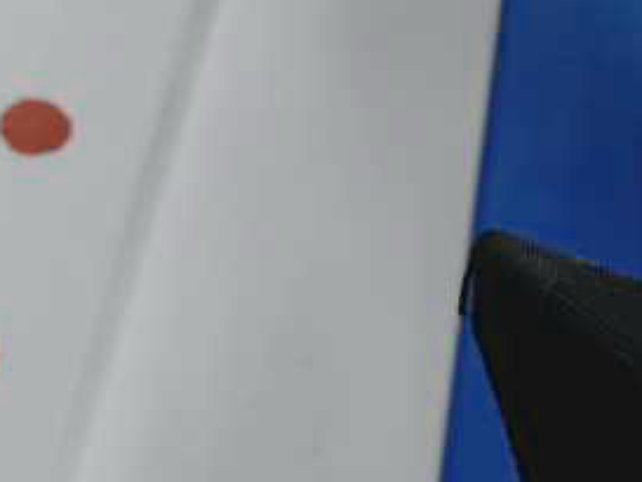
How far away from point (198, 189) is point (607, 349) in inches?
10.54

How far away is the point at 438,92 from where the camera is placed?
0.419 metres

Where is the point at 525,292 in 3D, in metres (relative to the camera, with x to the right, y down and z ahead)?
(0.020, 0.005, 0.149)

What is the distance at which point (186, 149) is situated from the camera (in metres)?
0.393

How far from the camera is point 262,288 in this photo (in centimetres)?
37.4

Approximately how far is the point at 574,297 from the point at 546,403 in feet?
0.040

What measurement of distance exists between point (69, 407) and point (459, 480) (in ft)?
0.311

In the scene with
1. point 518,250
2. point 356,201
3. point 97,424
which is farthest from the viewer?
point 356,201

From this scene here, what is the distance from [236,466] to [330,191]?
8.3cm

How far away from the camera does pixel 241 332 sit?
1.201 feet

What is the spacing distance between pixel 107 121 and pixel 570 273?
0.787ft

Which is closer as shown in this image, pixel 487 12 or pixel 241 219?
pixel 241 219

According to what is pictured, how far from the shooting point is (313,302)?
1.229 ft

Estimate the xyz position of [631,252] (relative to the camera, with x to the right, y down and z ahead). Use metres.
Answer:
(0.082, 0.004, 0.408)

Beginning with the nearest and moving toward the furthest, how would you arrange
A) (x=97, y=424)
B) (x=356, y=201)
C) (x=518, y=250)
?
(x=518, y=250)
(x=97, y=424)
(x=356, y=201)

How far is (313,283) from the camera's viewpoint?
0.377 meters

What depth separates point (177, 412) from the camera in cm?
35.1

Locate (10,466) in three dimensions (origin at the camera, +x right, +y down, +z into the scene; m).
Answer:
(-0.065, 0.048, 0.318)

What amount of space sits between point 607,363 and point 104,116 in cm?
26.2

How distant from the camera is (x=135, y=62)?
1.258 ft

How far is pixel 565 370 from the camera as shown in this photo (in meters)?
0.137

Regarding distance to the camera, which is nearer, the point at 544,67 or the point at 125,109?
the point at 125,109
